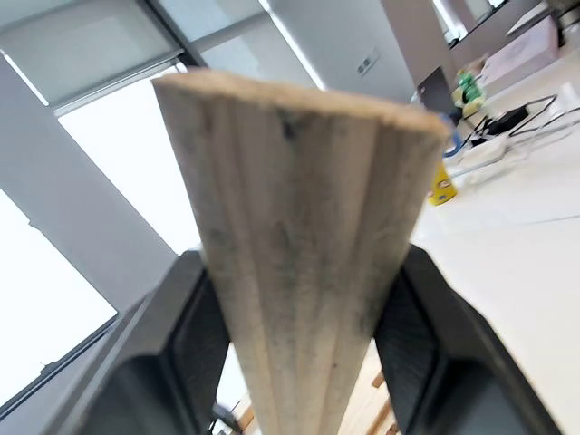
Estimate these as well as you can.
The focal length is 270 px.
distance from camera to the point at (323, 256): 2.5 inches
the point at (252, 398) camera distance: 3.9 inches
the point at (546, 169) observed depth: 19.2 inches
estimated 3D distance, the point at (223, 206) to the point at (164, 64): 104.6 inches
